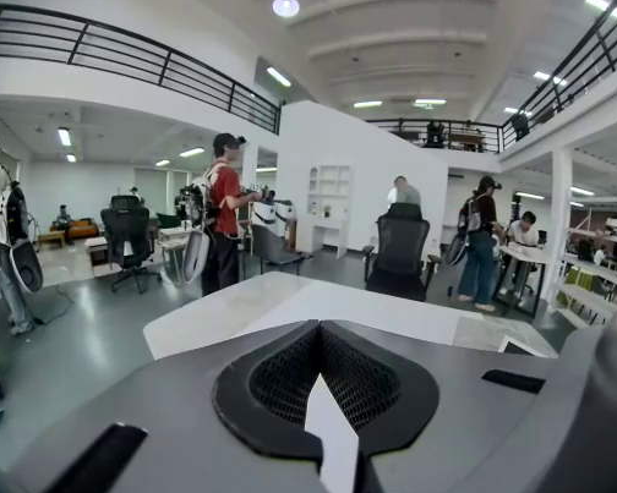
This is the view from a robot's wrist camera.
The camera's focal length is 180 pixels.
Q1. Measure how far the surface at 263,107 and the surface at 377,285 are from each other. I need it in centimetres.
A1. ~448 cm

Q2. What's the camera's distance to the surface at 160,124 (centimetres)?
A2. 237 cm from the camera.

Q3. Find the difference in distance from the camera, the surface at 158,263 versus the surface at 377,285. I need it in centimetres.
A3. I'd say 103 cm.

